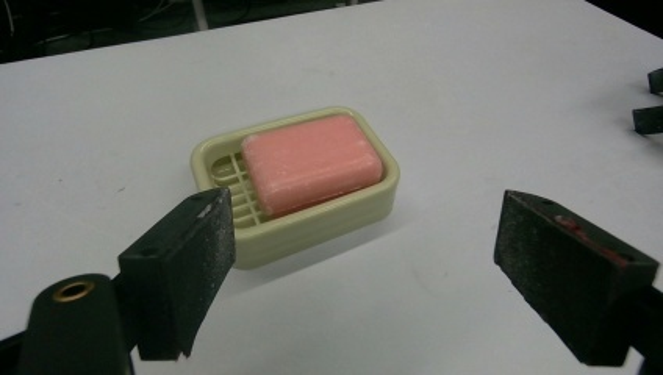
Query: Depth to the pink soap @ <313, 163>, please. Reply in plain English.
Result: From where the picture was taken, the pink soap @ <313, 163> is about 20.0 cm away.
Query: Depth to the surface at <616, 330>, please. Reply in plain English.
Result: From where the picture was taken, the surface at <616, 330> is about 6.5 cm away.
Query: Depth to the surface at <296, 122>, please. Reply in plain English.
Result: From where the picture was taken, the surface at <296, 122> is about 24.0 cm away.
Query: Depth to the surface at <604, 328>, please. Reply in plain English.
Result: From where the picture was taken, the surface at <604, 328> is about 6.5 cm away.
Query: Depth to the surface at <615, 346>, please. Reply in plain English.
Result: From where the picture was taken, the surface at <615, 346> is about 6.6 cm away.
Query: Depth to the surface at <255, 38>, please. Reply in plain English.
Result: From where the picture was taken, the surface at <255, 38> is about 36.2 cm away.
